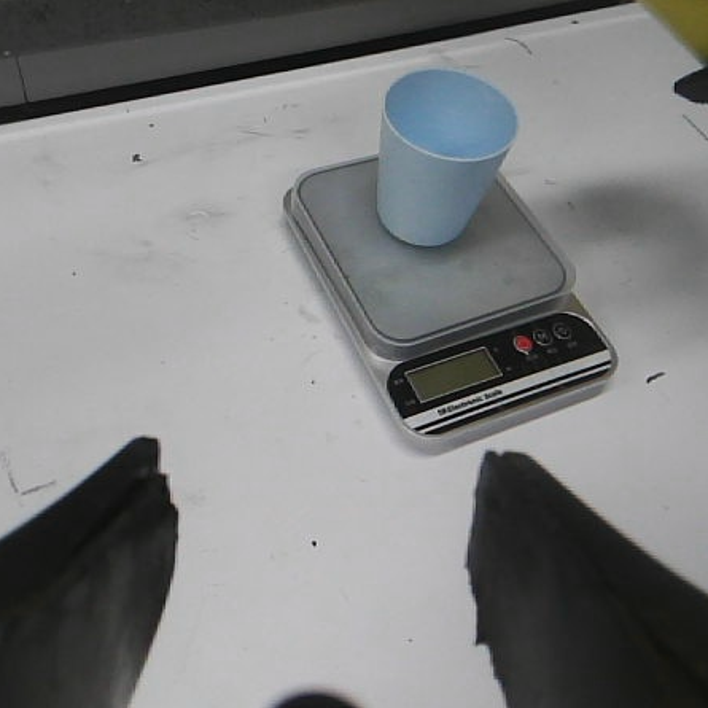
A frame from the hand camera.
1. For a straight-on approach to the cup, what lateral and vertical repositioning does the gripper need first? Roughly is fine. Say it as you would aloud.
right by seven centimetres; up by two centimetres
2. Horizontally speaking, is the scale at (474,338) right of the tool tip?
yes
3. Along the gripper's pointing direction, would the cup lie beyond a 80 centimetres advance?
no
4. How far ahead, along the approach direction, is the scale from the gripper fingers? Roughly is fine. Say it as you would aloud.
thirty-three centimetres
